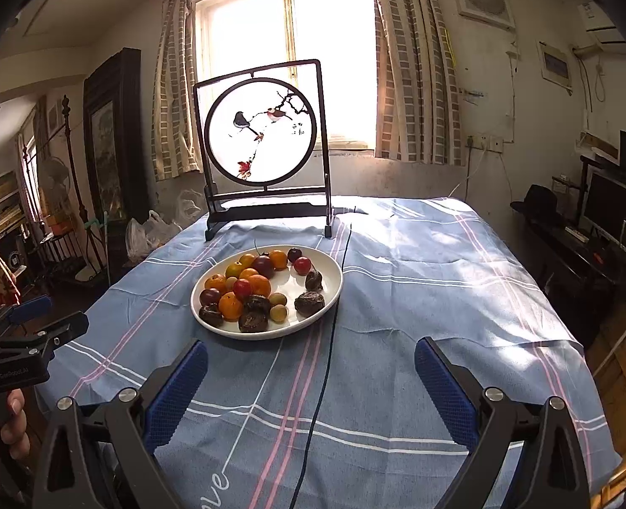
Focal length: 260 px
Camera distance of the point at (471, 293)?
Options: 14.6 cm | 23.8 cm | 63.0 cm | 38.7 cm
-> 38.7 cm
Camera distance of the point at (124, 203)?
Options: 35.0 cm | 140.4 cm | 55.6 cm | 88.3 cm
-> 140.4 cm
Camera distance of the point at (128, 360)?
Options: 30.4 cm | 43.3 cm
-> 30.4 cm
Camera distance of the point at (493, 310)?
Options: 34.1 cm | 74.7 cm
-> 34.1 cm
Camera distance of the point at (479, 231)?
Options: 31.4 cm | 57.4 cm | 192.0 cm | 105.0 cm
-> 57.4 cm
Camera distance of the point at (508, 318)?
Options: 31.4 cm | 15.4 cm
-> 31.4 cm
